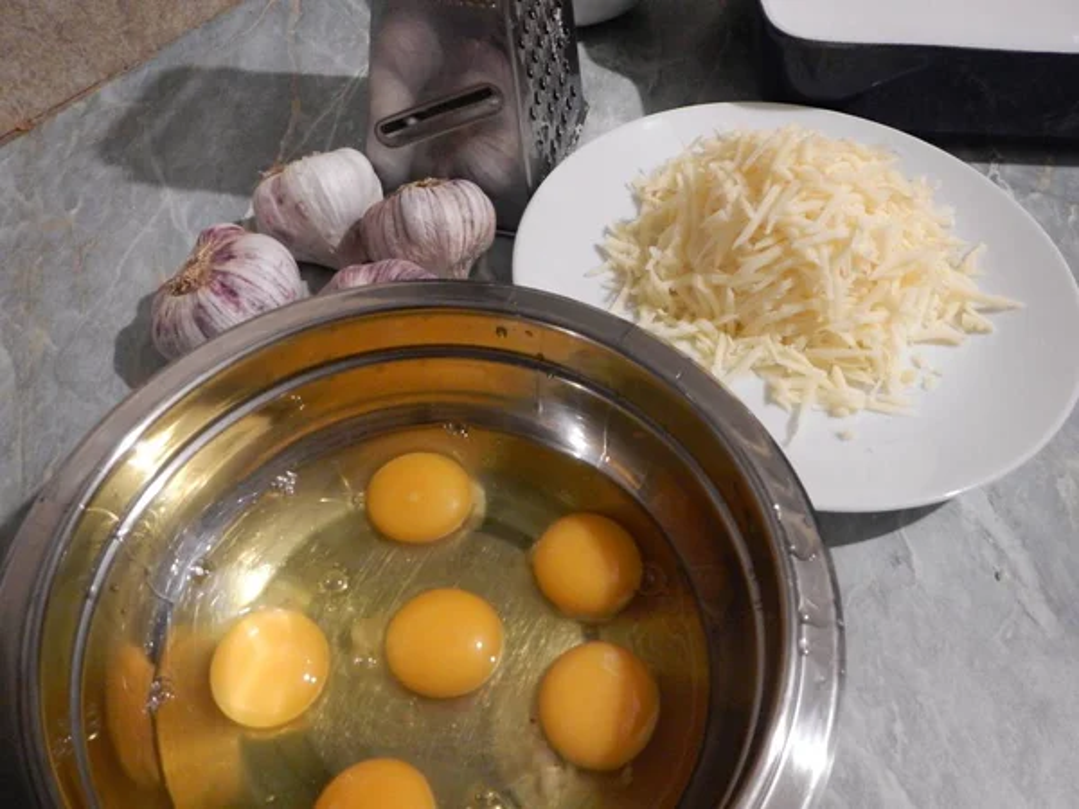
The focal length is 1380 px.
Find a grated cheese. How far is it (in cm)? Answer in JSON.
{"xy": [799, 268], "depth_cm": 48.8}
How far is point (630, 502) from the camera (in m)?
0.469
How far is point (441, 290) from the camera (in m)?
0.450
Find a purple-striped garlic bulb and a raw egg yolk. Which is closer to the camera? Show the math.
Purple-striped garlic bulb: pixel (222, 288), depth: about 49.9 cm
Raw egg yolk: pixel (599, 705), depth: about 42.6 cm
Compare the depths: 42.6 < 49.9
Closer: raw egg yolk
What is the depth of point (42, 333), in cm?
56.1
